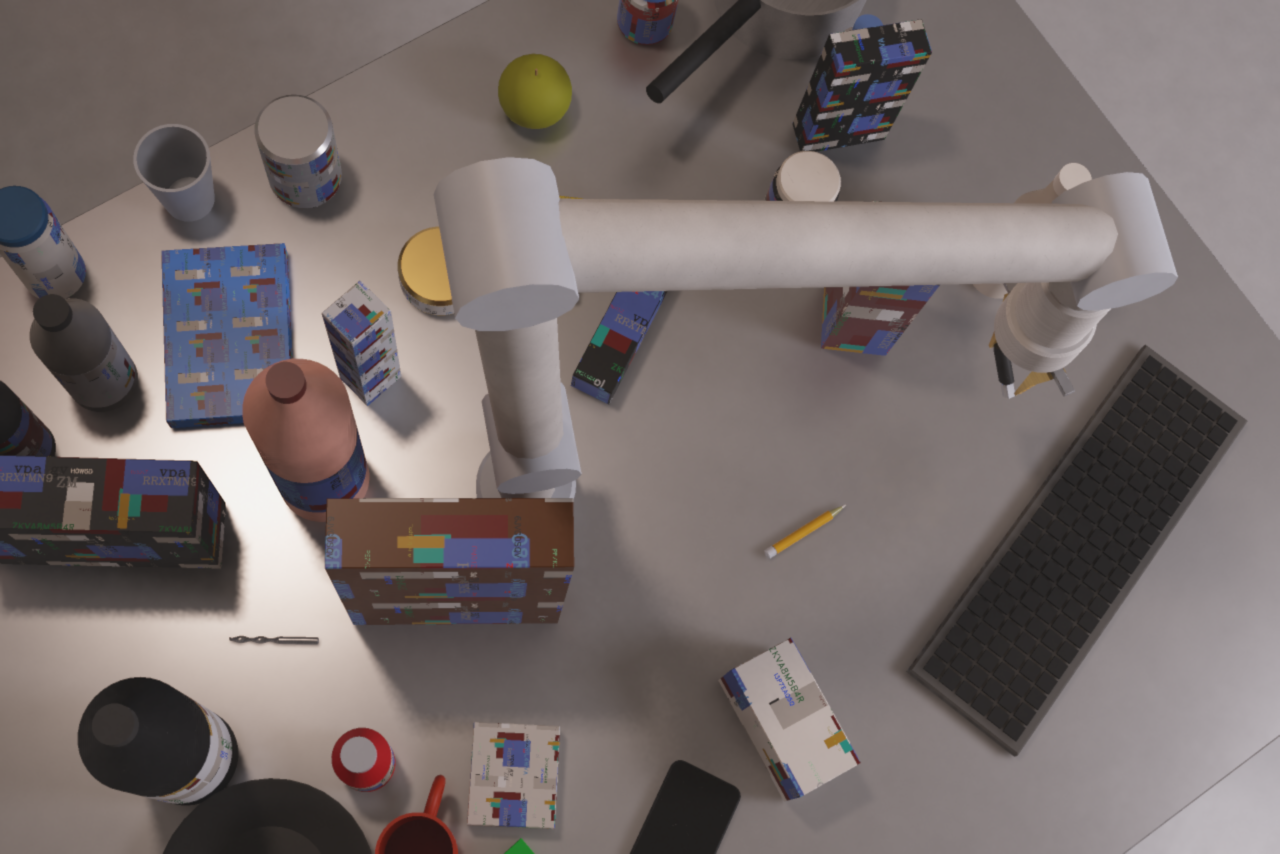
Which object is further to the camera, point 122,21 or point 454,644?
point 122,21

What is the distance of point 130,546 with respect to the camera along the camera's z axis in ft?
4.548

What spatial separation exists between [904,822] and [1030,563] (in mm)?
283

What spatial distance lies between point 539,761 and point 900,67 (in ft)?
2.442

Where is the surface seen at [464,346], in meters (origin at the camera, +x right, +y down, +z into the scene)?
(-0.176, -0.081, 1.569)

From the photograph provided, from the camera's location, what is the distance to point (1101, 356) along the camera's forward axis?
1.633 metres

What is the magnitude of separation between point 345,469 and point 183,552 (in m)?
0.174

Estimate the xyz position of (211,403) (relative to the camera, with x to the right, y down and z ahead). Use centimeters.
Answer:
(-41.1, -2.3, 150.2)

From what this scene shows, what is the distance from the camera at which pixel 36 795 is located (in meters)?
1.412

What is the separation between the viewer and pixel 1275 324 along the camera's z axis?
101.89 inches

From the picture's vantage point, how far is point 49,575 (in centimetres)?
146.7

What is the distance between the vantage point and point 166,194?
1.492m

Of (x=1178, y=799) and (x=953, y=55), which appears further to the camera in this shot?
(x=953, y=55)

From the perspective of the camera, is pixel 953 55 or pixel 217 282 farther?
pixel 953 55

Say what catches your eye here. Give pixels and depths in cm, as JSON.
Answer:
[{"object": "box", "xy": [788, 720], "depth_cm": 141.8}]

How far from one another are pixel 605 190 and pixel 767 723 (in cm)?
57.8

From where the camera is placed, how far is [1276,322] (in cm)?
258.9

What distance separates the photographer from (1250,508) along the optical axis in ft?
5.257
